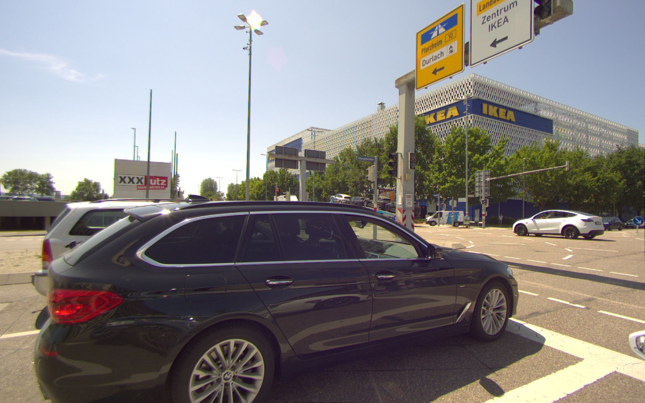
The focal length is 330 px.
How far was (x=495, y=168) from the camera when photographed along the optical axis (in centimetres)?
4827

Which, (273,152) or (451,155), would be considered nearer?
(273,152)

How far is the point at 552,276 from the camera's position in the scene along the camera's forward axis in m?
6.96

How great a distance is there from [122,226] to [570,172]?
209ft

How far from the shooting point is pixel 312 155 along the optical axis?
28.8 meters

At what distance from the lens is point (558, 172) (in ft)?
168

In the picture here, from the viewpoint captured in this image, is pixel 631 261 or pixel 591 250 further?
pixel 591 250

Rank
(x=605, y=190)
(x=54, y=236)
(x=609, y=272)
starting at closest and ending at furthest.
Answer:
(x=54, y=236), (x=609, y=272), (x=605, y=190)

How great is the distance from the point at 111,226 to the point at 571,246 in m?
15.5

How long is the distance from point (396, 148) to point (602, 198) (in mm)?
73163

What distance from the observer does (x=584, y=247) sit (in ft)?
41.2

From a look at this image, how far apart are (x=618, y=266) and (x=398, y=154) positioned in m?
6.59

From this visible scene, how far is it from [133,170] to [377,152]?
55856mm

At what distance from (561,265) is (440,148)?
50219 mm

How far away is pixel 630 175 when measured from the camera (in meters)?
67.9

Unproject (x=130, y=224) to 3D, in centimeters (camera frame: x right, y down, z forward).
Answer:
(-131, 13, 223)

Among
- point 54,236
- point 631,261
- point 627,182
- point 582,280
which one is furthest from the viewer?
point 627,182

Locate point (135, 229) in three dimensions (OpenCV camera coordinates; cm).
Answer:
(-122, 16, 212)

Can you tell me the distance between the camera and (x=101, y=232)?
2310 millimetres

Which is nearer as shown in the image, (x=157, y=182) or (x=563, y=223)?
(x=563, y=223)

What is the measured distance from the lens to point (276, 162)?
2793 cm

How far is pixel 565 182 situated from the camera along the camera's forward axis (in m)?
48.7

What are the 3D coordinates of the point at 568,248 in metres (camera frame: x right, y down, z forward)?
(9.05, 1.58, 12.26)
